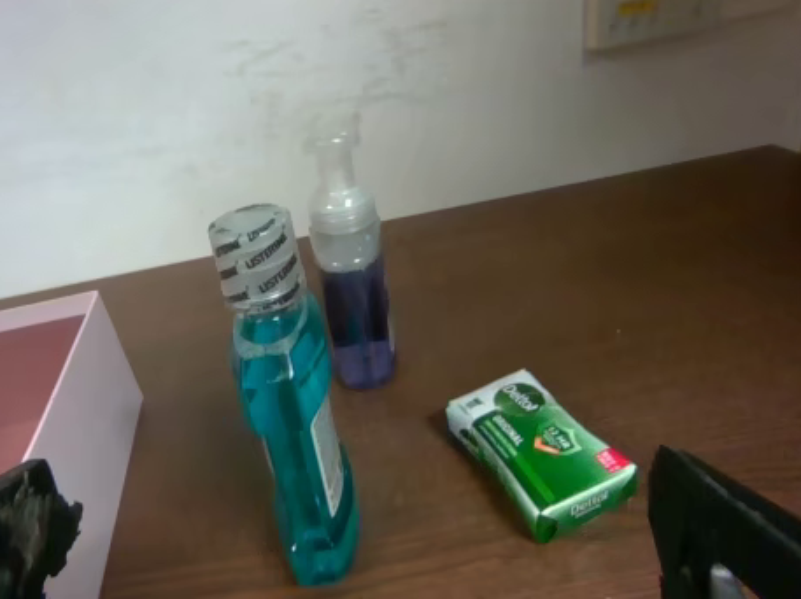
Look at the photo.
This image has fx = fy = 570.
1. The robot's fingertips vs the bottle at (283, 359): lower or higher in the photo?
In the photo, the robot's fingertips appear lower than the bottle at (283, 359).
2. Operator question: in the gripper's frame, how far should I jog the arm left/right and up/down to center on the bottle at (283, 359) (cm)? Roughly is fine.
You'd move 2 centimetres to the left and 4 centimetres down.
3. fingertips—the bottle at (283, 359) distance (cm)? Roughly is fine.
It's 12 centimetres.
